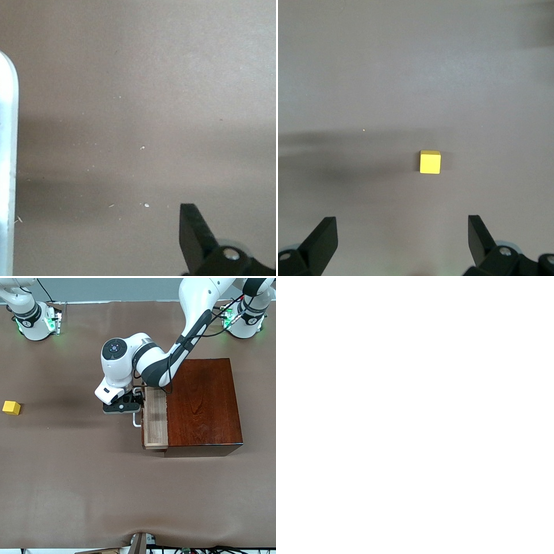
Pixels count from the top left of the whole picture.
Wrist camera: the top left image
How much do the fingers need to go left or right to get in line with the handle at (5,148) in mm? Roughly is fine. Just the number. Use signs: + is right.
-33
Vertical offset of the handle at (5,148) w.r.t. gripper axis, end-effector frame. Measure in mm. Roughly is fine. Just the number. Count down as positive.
-47
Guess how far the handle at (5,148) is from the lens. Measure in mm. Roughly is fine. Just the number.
126
